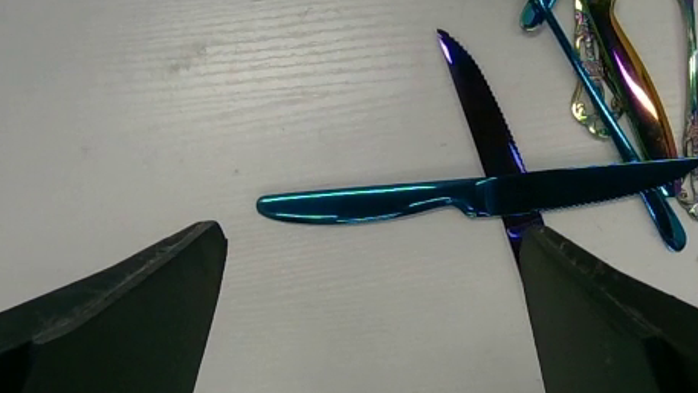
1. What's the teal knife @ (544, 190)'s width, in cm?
My estimate is 1.8 centimeters.
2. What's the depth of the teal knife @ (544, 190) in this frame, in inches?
Maybe 11.3 inches.
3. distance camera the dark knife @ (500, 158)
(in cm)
29.0 centimeters.
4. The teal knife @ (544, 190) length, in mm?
Approximately 200 millimeters.
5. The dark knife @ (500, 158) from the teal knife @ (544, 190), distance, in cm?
Close to 2.6 centimeters.
